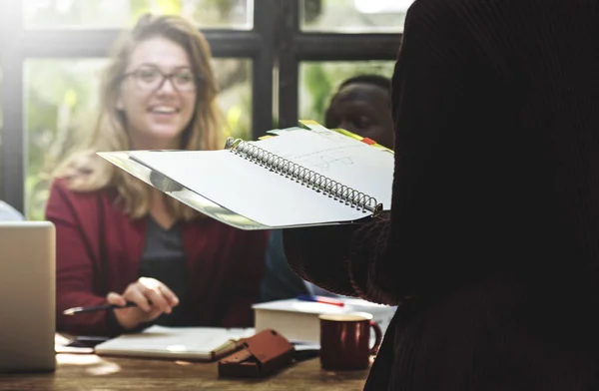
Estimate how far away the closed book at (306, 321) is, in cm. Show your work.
Edge pixels: (254, 321), (391, 319)
True size across the view ≈ 21.3 cm
Size in pixels = √((391 - 254)² + (321 - 319)²) = 137 px
Focal length ≈ 1690 px
Depth = focal length × true size / size in pixels = 1690 × 21.3 / 137 = 262.8 cm
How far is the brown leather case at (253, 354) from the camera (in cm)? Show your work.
Edge pixels: (218, 375), (290, 342)
True size across the view ≈ 11.2 cm
Size in pixels = √((290 - 218)² + (375 - 342)²) = 79 px
Depth = focal length × true size / size in pixels = 1690 × 11.2 / 79 = 239.6 cm
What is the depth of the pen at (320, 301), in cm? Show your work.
Edge pixels: (297, 297), (344, 304)
True size across the view ≈ 7.6 cm
Size in pixels = √((344 - 297)² + (304 - 297)²) = 48 px
Depth = focal length × true size / size in pixels = 1690 × 7.6 / 48 = 267.6 cm
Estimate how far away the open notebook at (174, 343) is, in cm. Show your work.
Edge pixels: (96, 345), (234, 348)
True size across the view ≈ 20.6 cm
Size in pixels = √((234 - 96)² + (348 - 345)²) = 138 px
Depth = focal length × true size / size in pixels = 1690 × 20.6 / 138 = 252.3 cm
